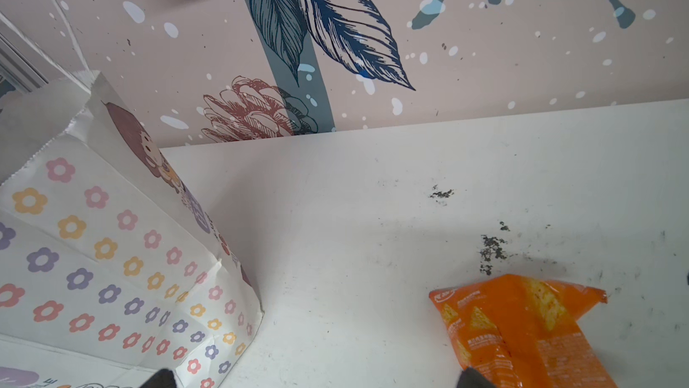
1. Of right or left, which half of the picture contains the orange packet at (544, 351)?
Right
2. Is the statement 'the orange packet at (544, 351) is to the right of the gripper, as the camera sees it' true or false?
True
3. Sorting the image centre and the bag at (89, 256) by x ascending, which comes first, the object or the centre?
The object
